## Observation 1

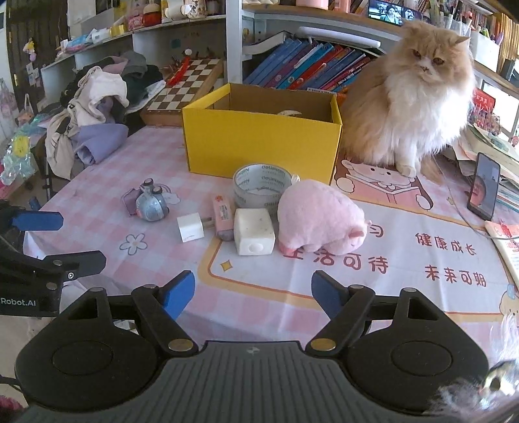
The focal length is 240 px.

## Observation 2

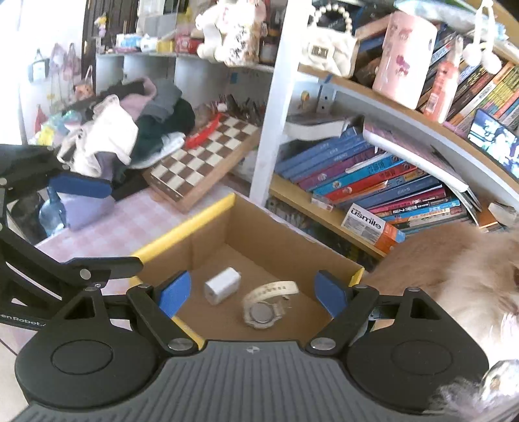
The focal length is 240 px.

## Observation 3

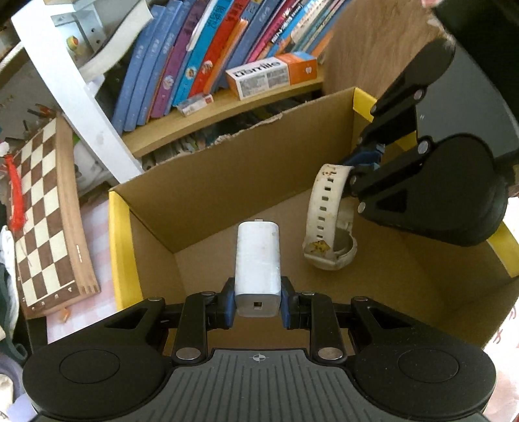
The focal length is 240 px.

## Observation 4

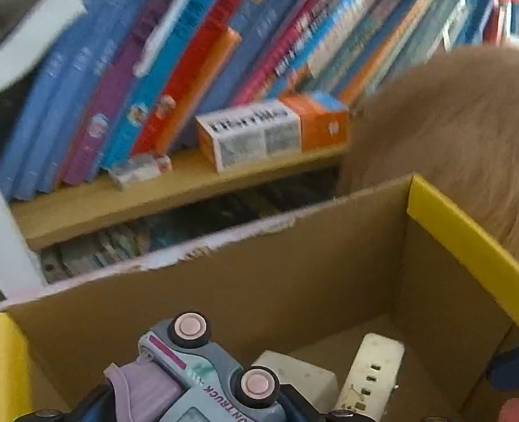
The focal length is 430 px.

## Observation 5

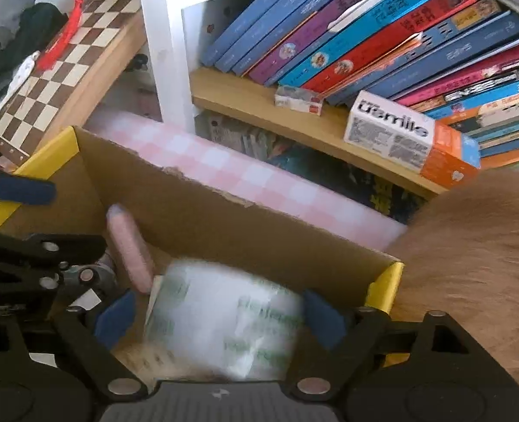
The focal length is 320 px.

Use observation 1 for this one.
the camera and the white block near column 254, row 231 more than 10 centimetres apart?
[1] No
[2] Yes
[2]
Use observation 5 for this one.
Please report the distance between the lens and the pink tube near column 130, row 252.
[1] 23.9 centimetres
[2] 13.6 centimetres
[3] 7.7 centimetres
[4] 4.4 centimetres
[1]
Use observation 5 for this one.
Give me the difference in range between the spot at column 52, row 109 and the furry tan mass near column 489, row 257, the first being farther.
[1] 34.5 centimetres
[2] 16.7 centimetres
[2]
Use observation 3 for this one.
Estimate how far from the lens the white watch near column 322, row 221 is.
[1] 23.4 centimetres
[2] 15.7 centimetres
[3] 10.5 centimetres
[2]
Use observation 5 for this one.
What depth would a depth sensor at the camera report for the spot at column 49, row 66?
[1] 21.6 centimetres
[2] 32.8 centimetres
[2]
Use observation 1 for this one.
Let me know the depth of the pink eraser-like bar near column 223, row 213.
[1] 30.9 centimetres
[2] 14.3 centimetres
[1]
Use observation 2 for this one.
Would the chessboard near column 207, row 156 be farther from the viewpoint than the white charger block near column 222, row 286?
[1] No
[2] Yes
[2]
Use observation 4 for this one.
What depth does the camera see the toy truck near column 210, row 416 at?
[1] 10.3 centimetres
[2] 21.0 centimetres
[1]
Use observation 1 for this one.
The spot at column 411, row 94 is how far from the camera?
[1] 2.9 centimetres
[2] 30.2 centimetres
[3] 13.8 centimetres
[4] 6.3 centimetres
[2]
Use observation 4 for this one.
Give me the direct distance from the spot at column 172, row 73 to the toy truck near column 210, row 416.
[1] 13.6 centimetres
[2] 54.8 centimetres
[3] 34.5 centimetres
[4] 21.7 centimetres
[3]
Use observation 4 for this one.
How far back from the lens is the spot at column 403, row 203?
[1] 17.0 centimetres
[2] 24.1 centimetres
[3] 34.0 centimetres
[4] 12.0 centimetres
[2]
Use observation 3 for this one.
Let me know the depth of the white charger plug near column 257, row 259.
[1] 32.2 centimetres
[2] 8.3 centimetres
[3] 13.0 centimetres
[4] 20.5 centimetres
[3]
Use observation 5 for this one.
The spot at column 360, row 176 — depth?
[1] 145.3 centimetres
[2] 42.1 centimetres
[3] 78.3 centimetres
[2]
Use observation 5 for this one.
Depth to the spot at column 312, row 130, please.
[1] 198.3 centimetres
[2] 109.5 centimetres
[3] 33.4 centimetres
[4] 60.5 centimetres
[3]
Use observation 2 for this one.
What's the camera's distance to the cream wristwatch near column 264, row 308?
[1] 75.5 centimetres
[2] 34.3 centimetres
[2]
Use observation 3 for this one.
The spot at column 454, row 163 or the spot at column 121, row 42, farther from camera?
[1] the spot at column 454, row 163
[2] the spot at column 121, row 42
[2]
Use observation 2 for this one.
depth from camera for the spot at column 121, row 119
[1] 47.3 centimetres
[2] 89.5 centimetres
[1]
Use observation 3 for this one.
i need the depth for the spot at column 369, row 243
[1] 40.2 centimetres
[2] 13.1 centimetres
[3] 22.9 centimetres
[3]
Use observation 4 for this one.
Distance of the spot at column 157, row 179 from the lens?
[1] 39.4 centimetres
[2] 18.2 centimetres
[1]
